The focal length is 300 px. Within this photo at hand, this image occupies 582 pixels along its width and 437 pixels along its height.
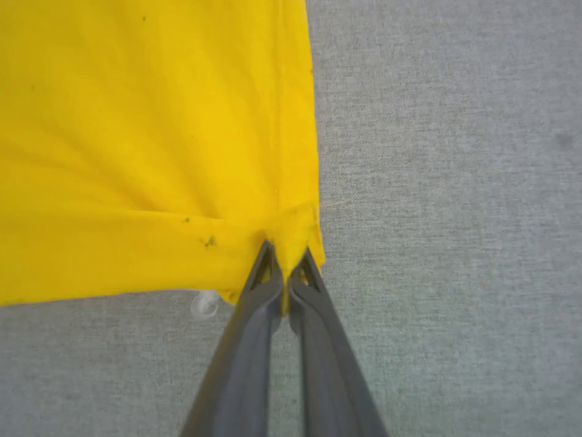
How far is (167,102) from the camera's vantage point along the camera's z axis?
0.13 meters

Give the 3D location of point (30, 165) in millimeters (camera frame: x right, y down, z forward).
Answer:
(-119, -24, 127)

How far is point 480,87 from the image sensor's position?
13.5 cm

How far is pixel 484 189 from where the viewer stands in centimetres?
12.5

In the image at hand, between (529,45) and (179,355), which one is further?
(529,45)

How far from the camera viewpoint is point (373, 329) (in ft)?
0.38

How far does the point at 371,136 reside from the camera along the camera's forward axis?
0.429ft

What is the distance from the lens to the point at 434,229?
4.78 inches

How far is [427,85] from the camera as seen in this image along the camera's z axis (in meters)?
0.14

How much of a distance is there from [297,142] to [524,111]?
0.10m

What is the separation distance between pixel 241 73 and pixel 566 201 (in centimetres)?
14.6

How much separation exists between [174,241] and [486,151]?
5.22 inches

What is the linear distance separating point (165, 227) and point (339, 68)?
0.342ft

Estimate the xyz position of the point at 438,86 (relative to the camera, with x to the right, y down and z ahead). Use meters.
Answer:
(0.066, -0.059, 0.135)

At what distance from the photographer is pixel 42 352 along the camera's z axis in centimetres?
11.9

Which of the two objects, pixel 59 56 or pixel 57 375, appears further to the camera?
pixel 59 56

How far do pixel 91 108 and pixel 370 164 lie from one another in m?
0.13

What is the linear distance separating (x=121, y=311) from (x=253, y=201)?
0.07 meters

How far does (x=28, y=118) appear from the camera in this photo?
13.2cm

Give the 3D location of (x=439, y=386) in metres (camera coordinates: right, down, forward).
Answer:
(0.055, 0.062, 0.113)
